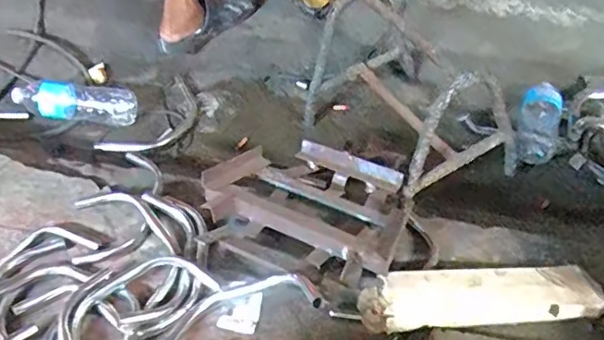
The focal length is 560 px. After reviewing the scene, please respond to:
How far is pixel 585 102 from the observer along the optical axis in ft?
4.05

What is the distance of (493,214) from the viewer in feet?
3.67

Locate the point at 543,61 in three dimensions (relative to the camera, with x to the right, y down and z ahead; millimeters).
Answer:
(584, -262, 1363)

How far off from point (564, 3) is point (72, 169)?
124.7 centimetres

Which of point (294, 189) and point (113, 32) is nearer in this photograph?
point (294, 189)

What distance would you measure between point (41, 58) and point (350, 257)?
1.01 m

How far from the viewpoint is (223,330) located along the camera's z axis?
800 millimetres

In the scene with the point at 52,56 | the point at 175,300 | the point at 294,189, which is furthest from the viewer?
the point at 52,56

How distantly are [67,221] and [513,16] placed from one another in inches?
43.83

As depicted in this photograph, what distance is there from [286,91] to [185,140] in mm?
269

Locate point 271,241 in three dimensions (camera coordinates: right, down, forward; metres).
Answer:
(-0.048, 0.110, 0.869)

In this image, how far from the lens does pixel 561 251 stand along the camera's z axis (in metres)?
0.89

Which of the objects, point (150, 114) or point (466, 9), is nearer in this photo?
point (150, 114)

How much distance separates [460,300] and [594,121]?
64.4cm

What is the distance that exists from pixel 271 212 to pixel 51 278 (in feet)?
1.13

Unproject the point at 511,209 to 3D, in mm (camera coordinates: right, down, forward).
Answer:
(416, 78, 1121)

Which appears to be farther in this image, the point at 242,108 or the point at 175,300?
the point at 242,108

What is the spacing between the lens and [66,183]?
0.98m

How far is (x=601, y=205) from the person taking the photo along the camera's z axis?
111.7 centimetres

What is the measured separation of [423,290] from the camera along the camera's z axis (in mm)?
775

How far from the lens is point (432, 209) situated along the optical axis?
3.618 ft

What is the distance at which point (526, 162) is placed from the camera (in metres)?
1.14

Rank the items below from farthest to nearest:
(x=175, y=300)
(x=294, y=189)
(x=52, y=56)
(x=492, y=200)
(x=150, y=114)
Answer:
(x=52, y=56), (x=150, y=114), (x=492, y=200), (x=294, y=189), (x=175, y=300)
